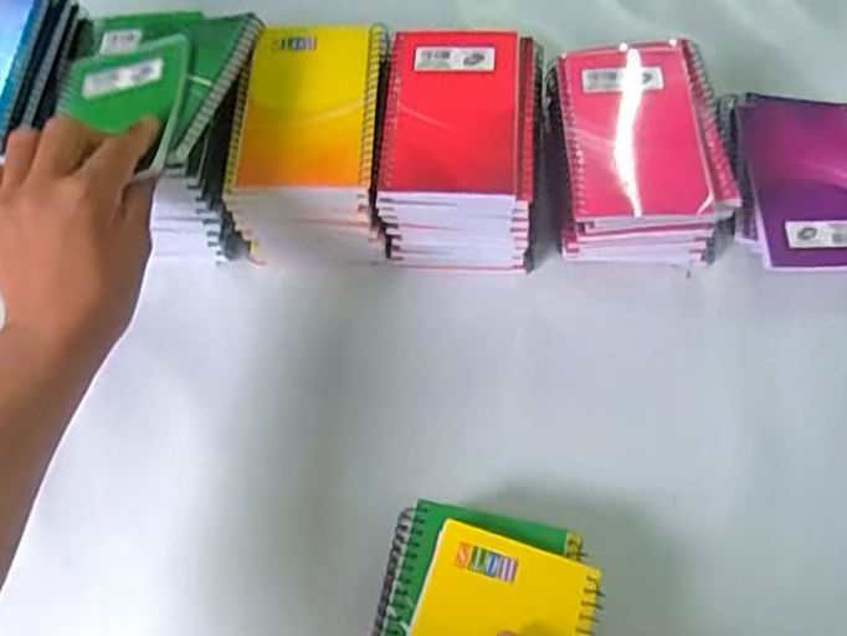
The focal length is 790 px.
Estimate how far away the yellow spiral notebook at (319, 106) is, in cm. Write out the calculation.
Endpoints: (310, 26), (310, 187)
Physical size ≈ 10.0 cm
Size in pixels = 187 - 26 = 161 px
Distance from the camera = focal length × physical size / size in pixels = 790 × 10.0 / 161 = 49.1 cm
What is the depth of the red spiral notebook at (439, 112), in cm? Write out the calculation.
Endpoints: (448, 30), (448, 193)
Physical size ≈ 10.0 cm
Size in pixels = 193 - 30 = 163 px
Distance from the camera = focal length × physical size / size in pixels = 790 × 10.0 / 163 = 48.5 cm
